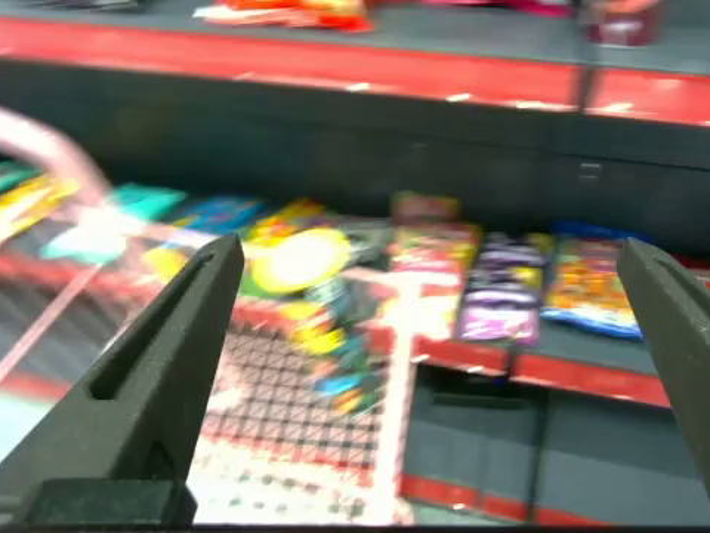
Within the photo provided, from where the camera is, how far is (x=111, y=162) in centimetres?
109.2

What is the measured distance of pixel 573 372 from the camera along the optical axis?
2.193 ft

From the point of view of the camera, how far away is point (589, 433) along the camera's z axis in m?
0.985

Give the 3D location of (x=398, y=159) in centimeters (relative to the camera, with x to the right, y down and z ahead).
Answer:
(8.2, -19.4, 87.5)

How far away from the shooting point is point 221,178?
40.70 inches

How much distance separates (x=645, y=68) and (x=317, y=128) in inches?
23.03

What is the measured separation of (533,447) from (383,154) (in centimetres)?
67.8

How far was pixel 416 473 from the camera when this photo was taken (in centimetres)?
97.2

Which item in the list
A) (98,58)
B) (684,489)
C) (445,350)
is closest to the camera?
(98,58)

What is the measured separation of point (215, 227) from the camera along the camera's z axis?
3.062 ft

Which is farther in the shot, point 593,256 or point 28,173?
point 28,173

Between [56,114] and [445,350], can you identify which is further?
[56,114]

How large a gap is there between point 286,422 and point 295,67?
0.743m

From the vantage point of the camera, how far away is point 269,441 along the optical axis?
1.019 m

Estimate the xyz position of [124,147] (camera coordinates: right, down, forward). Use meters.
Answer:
(-0.479, -0.249, 1.055)

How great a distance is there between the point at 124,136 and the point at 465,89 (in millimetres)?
823

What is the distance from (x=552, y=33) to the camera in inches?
19.25

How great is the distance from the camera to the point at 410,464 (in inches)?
38.75

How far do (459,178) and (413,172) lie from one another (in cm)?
8.5

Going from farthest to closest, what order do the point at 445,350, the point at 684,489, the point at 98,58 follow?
the point at 684,489, the point at 445,350, the point at 98,58

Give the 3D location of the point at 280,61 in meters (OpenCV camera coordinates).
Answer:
(-0.076, -0.212, 0.509)

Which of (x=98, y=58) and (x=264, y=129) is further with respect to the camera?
(x=264, y=129)

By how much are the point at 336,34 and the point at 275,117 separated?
1.373ft
